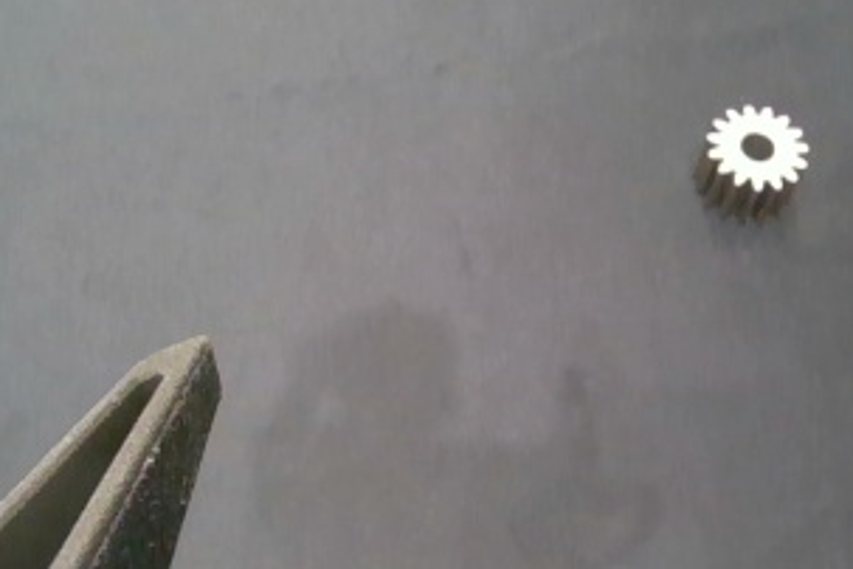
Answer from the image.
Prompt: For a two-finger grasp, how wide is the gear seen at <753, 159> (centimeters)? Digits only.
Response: 4.0

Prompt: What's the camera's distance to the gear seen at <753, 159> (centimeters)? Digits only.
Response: 39.7

